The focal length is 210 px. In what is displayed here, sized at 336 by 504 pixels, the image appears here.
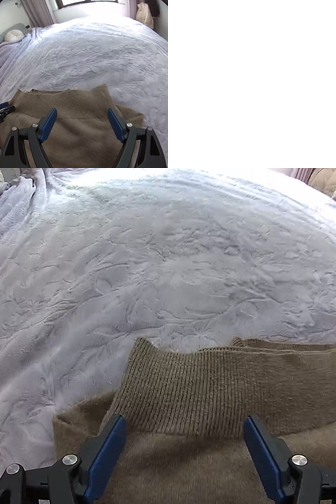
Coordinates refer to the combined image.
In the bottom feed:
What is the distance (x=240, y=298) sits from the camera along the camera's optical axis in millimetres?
222

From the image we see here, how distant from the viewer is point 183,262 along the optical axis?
0.259m

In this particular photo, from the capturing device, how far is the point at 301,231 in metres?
0.344

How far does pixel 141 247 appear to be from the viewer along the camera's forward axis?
0.930 ft

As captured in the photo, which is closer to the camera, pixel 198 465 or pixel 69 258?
pixel 198 465

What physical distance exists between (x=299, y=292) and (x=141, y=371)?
22.6 centimetres

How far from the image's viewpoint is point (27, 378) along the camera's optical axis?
0.536 feet

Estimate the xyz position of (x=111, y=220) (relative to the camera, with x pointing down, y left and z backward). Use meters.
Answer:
(-0.222, 0.109, -0.351)

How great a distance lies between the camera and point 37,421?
0.453 ft

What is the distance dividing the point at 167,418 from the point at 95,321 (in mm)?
124

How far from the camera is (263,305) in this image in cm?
21.8

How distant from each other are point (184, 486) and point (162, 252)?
0.870ft

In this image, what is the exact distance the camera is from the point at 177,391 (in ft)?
0.463

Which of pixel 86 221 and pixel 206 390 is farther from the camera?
pixel 86 221

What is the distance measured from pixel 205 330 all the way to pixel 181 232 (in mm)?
195

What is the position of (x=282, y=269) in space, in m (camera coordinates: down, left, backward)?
(-0.100, -0.161, -0.260)

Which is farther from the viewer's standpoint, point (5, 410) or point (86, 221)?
point (86, 221)

